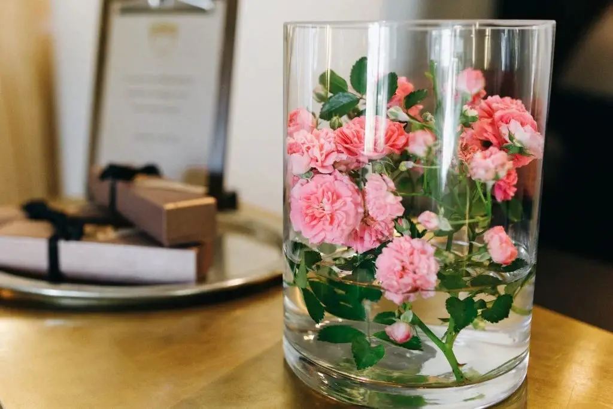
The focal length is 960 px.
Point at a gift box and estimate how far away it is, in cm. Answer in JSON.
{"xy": [156, 205], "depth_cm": 74.0}
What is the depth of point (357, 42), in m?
0.545
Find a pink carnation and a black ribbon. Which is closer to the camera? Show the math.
Pink carnation: pixel (369, 139), depth ≈ 53.4 cm
Black ribbon: pixel (59, 232), depth ≈ 75.5 cm
Depths: 53.4 < 75.5
Closer to the camera: pink carnation
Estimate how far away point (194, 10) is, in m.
0.953
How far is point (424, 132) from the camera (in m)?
0.528
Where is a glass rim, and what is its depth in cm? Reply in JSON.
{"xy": [427, 24], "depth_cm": 52.1}
